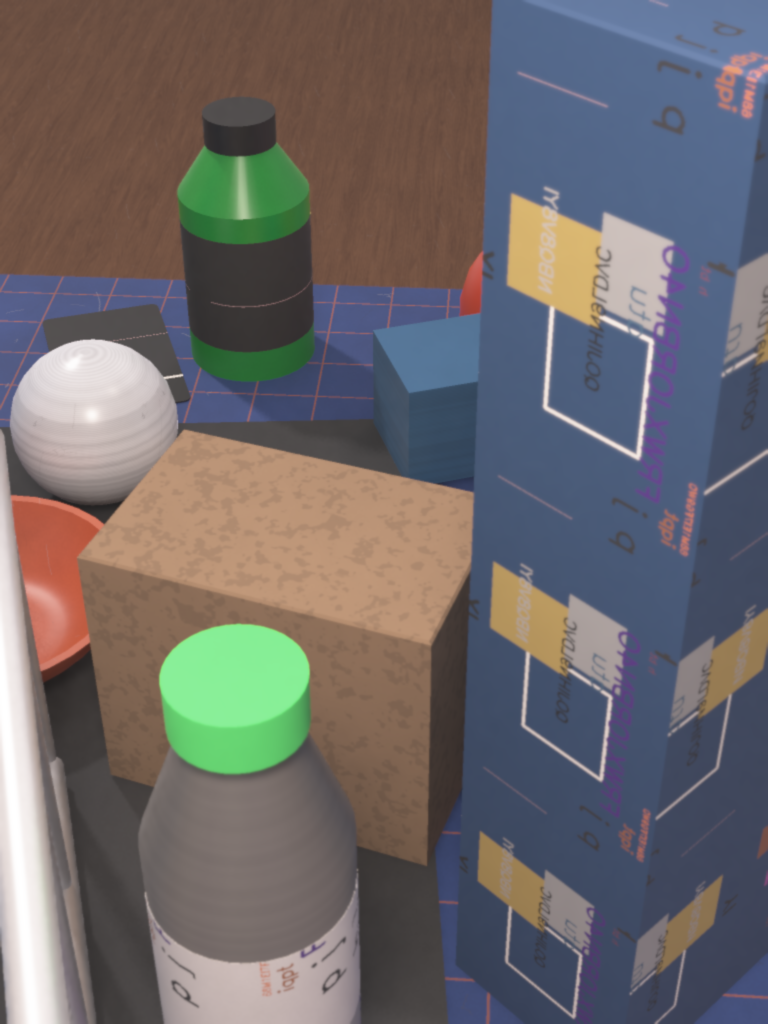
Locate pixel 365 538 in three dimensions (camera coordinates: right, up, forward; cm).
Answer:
(-0.5, -0.8, 45.6)

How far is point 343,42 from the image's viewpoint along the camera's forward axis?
10.745ft

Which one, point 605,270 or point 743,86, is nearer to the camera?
point 743,86

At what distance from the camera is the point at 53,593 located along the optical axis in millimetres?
569

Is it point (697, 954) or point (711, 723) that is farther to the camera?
point (697, 954)

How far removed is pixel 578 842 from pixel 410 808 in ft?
0.310

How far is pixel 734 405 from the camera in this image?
0.287 metres

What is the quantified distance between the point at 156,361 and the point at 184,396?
3.2 centimetres

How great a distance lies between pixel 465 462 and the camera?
627mm

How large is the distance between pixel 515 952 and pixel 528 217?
212 millimetres

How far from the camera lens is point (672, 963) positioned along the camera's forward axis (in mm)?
399

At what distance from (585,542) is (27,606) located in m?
0.196

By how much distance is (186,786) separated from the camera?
0.324 metres

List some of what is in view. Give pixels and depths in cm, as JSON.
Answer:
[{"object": "block", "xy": [428, 396], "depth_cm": 60.3}, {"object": "bottle", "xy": [249, 843], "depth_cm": 32.4}]

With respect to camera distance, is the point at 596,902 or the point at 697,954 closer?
the point at 596,902

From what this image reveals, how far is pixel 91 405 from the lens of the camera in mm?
576

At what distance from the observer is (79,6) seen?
344.8 centimetres

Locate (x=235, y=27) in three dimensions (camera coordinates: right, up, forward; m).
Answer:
(-0.314, 1.023, 3.345)
